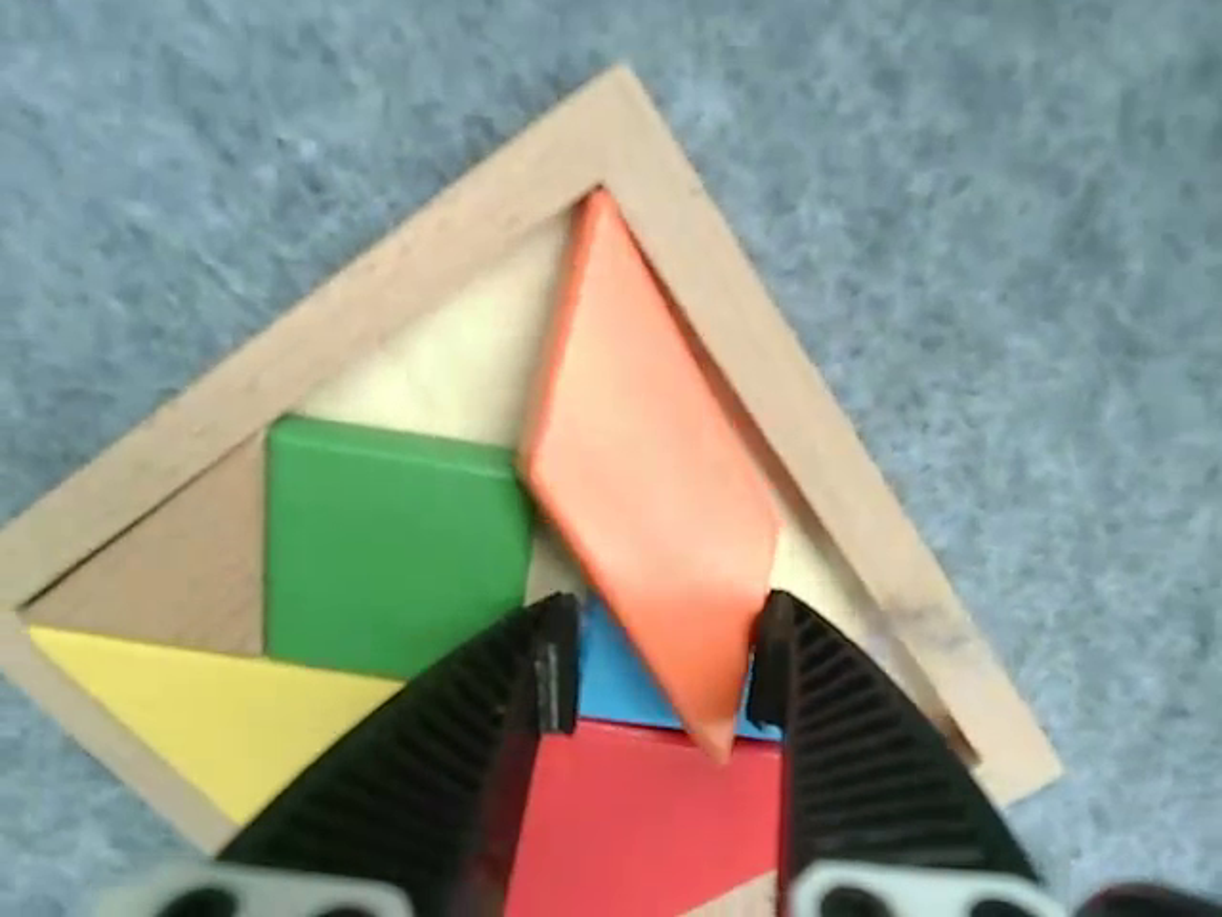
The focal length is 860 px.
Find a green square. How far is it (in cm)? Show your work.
Location: (390, 547)
Endpoints: (264, 535), (525, 574)
Size in pixels = √((525 - 264)² + (574 - 535)²) = 264 px
Physical size ≈ 3.5 cm
Distance = focal length × physical size / size in pixels = 860 × 3.5 / 264 = 11.4 cm
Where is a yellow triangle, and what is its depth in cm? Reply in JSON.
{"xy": [210, 709], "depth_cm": 12.5}
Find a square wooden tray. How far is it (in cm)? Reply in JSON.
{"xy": [795, 402], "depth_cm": 11.0}
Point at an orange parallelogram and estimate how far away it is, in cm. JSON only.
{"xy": [640, 478], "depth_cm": 10.8}
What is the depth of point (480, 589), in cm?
11.7
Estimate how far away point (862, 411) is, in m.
0.119
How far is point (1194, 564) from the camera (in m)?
0.128
